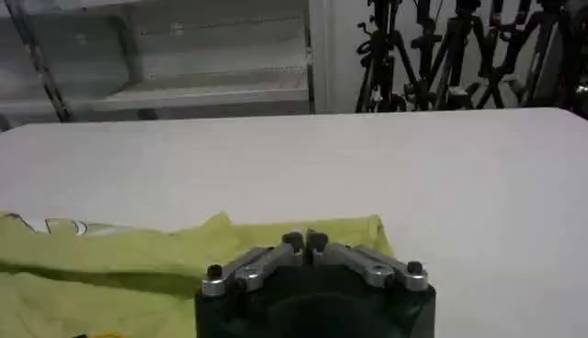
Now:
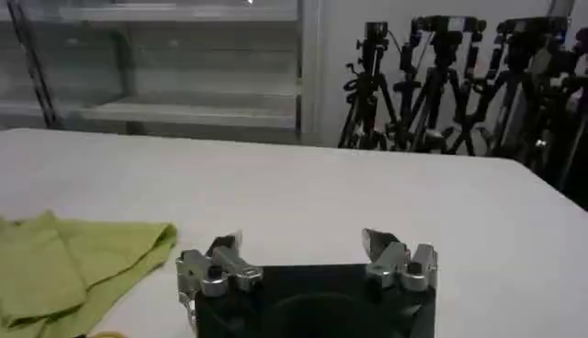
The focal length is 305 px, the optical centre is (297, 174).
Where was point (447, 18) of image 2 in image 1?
out of view
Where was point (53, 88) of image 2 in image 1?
[61, 83]
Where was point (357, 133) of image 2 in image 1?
[375, 98]
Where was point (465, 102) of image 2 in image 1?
[491, 53]
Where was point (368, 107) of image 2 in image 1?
[385, 68]
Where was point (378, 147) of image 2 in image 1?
[397, 110]
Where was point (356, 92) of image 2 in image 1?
[371, 54]
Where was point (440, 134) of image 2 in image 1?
[464, 91]
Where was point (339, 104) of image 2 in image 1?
[352, 71]
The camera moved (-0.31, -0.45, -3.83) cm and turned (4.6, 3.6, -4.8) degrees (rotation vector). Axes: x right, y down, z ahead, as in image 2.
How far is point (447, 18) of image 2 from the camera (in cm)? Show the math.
Match in image 1: out of view, so can't triangulate
Depth by eye ≈ 106.3 cm
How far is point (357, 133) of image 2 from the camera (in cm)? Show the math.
Match in image 1: (375, 98)
Lens distortion: small
Corrected for the turn = (375, 98) rotated by (-4.6, -3.6, 4.8) degrees = (359, 130)
Shift in y = 130 - 133 = -3 px, too small to triangulate
Depth by eye ≈ 117.1 cm
